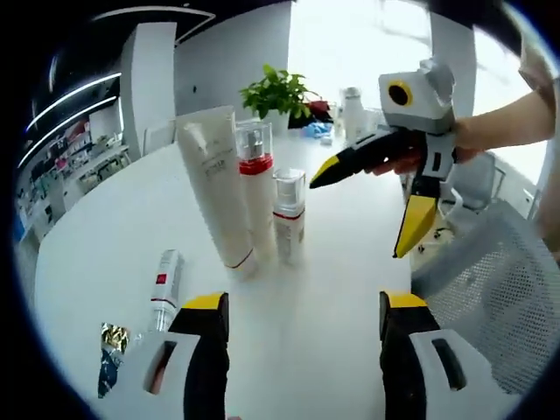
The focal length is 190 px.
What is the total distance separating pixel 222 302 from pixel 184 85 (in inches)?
142.11

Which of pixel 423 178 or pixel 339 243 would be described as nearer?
pixel 423 178

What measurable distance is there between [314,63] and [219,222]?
93.55 inches

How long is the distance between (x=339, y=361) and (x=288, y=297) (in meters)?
0.093

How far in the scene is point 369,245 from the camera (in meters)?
0.265

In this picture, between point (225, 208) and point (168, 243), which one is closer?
point (225, 208)

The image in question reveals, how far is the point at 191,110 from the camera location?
7.838 ft

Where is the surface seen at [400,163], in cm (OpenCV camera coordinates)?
(11.9, -6.1, 18.8)

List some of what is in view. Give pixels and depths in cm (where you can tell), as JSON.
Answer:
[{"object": "small clear-capped pump bottle", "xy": [289, 223]}, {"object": "mesh chair", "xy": [490, 280]}, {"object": "small tube", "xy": [164, 284], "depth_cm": 16.1}, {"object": "crumpled foil wrapper", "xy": [109, 341]}, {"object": "tall white tube", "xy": [214, 188], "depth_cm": 13.5}, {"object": "white table", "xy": [105, 227]}]

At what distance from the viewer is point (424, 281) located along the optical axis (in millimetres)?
193

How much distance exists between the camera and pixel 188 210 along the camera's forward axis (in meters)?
0.325

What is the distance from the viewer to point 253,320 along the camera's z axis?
0.558 feet

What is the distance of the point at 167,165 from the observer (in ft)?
1.788

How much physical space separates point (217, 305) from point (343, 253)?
0.198m

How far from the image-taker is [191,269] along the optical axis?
217mm

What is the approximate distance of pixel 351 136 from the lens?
0.788 metres

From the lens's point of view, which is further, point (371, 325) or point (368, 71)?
point (368, 71)

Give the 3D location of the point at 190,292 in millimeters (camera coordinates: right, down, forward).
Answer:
(-134, 97, 187)
